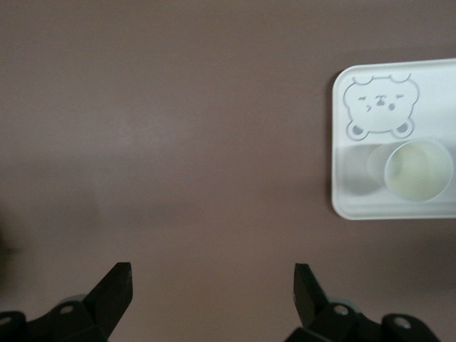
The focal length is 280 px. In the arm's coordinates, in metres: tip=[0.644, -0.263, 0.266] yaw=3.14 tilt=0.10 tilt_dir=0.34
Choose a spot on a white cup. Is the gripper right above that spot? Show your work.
White cup: pixel (415, 169)
Spot straight below the gripper: (240, 192)
Gap right in the image ~ 0.259 m
Gap up in the image ~ 0.034 m
Image right, in the arm's axes = (cos(yaw), sin(yaw)) = (cos(3.14), sin(3.14)) = (-1.000, 0.002)
Image up, in the arm's axes = (-sin(yaw), cos(yaw)) = (-0.002, -1.000)
Move = gap right * image right + gap up * image up = 0.259 * (-1.000, 0.002) + 0.034 * (-0.002, -1.000) = (-0.259, -0.033) m
New position = tip + move = (0.644, -0.263) + (-0.259, -0.033) = (0.385, -0.296) m
Length of the move = sqrt((-0.259)**2 + (-0.033)**2) = 0.261 m
Lined up (within 0.02 m)? 0.261 >= 0.02, so no
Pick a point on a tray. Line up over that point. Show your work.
Tray: pixel (393, 102)
Spot straight below the gripper: (240, 192)
Gap right in the image ~ 0.222 m
Gap up in the image ~ 0.130 m
Image right, in the arm's axes = (cos(yaw), sin(yaw)) = (cos(3.14), sin(3.14)) = (-1.000, 0.002)
Image up, in the arm's axes = (-sin(yaw), cos(yaw)) = (-0.002, -1.000)
Move = gap right * image right + gap up * image up = 0.222 * (-1.000, 0.002) + 0.130 * (-0.002, -1.000) = (-0.222, -0.130) m
New position = tip + move = (0.644, -0.263) + (-0.222, -0.130) = (0.422, -0.393) m
Length of the move = sqrt((-0.222)**2 + (-0.130)**2) = 0.257 m
Lined up before moving (within 0.02 m)? 0.257 >= 0.02, so no
